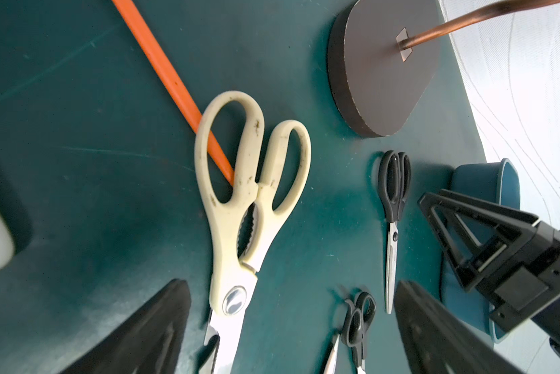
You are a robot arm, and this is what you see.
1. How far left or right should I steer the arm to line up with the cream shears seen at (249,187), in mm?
25 mm to the left
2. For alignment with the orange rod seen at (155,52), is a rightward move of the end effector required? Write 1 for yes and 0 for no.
0
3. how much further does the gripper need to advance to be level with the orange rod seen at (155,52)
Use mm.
Around 58 mm
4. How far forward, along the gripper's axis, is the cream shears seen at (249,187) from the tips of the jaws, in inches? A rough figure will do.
Around 2 in
